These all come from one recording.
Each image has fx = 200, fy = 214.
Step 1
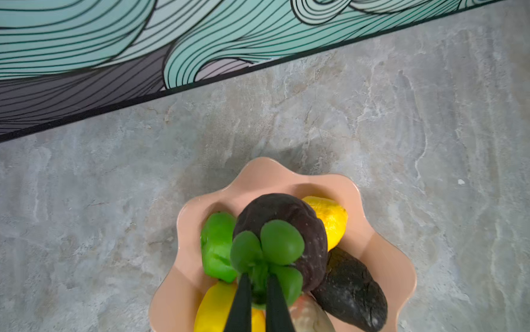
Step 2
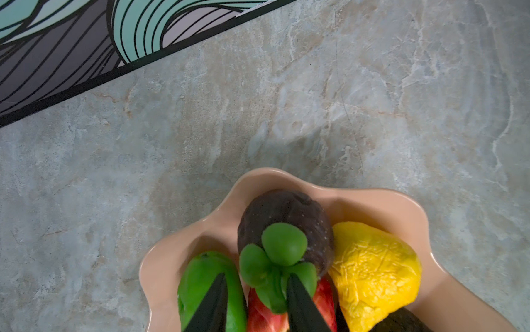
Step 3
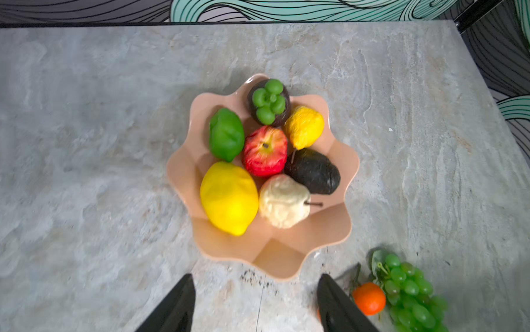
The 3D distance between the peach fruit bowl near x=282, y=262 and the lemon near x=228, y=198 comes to 0.099 m.
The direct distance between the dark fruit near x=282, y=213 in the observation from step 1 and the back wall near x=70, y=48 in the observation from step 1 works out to 0.343 m.
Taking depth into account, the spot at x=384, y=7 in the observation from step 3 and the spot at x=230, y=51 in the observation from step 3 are 0.392 m apart.
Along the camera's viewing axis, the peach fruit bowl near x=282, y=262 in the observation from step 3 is 0.239 m out.
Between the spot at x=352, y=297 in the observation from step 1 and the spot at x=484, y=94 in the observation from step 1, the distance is 0.363 m.
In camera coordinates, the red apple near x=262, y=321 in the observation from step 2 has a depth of 0.125 m.
